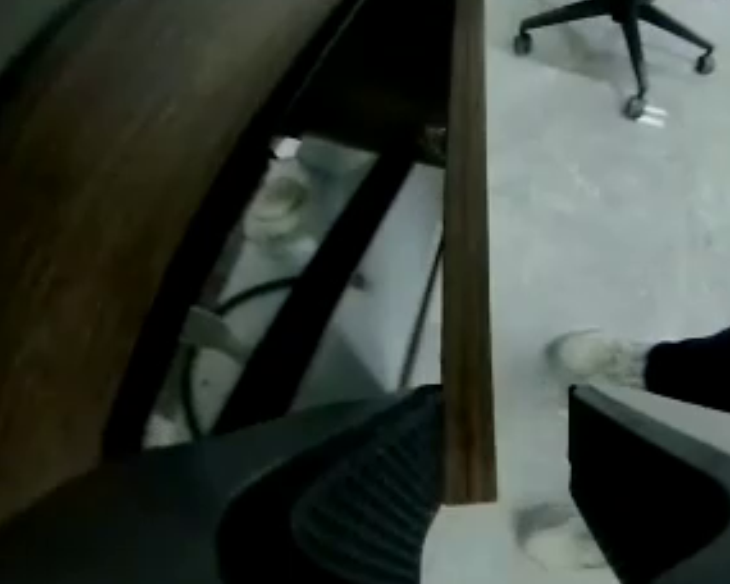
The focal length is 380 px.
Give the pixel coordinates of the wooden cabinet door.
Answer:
[124,195]

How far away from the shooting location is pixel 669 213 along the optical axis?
657 millimetres

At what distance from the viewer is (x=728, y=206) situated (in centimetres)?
61.4

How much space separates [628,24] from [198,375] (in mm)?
1166

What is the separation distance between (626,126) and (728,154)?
0.293 meters

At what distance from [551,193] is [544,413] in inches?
18.01

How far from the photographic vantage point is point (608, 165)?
71.6 cm

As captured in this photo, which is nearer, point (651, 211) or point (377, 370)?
point (377, 370)

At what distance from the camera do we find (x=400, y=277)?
56.6 cm

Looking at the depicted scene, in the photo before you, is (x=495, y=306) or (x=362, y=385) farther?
(x=495, y=306)

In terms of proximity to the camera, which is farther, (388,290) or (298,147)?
(298,147)

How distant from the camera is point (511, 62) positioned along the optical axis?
836 mm

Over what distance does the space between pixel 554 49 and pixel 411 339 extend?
86.6cm

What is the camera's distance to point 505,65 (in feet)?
2.747

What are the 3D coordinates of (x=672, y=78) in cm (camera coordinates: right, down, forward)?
(80.0, -56.3, 70.5)

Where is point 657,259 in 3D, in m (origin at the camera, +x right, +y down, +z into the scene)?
(0.596, -0.043, 0.653)

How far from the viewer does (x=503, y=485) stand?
2.195ft

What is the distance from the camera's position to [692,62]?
694mm
